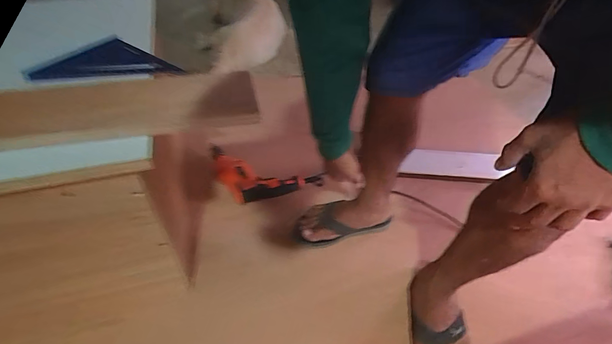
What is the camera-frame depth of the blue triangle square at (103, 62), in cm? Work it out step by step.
Edge pixels: (25, 78), (184, 70)
Real span across the view: about 25.5 cm
Span in the image = sqrt((184 - 25)^2 + (78 - 70)^2) = 159 px
Focal length: about 350 px
Distance from the camera = focal length * real span / span in the image = 350 * 25.5 / 159 = 56.1 cm
